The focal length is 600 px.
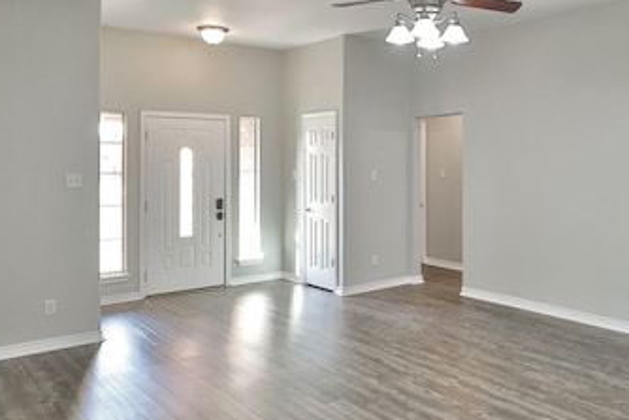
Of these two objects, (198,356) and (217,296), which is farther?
(217,296)

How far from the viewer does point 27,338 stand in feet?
16.9

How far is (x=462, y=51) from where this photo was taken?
6.29 metres

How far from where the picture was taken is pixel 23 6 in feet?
16.2

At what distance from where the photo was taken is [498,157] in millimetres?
5985

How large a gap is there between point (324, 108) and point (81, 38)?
8.56 ft

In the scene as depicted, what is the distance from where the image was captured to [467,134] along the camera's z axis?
632cm

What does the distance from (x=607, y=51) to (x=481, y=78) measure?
151 centimetres

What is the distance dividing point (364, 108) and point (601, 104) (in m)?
2.67

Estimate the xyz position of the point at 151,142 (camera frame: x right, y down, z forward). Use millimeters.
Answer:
(-1708, -762, 6935)

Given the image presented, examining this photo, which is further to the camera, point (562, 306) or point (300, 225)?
point (300, 225)

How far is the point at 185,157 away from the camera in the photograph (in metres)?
7.13

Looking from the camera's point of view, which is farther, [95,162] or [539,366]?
[95,162]

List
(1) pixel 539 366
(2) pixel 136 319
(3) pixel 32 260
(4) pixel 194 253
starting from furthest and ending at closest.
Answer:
(4) pixel 194 253 → (2) pixel 136 319 → (3) pixel 32 260 → (1) pixel 539 366

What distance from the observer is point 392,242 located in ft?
23.0

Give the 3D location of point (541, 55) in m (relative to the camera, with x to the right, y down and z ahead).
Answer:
(2.19, -1.49, 5.41)

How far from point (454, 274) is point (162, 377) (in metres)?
4.34

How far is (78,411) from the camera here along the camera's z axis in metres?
3.97

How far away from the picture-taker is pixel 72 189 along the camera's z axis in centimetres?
520

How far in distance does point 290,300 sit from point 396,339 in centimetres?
185

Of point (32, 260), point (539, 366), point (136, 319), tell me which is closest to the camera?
point (539, 366)

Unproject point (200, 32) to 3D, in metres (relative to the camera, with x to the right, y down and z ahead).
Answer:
(-1.11, -1.80, 6.26)

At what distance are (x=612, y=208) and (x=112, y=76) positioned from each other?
5.20 m
